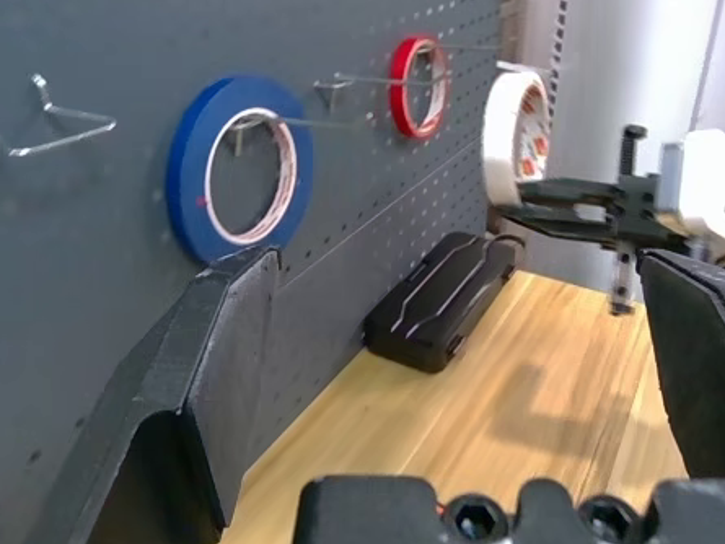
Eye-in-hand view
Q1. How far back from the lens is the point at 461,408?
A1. 525 mm.

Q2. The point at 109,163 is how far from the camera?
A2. 312 mm.

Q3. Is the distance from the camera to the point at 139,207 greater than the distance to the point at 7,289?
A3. Yes.

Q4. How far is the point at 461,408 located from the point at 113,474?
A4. 472 mm.

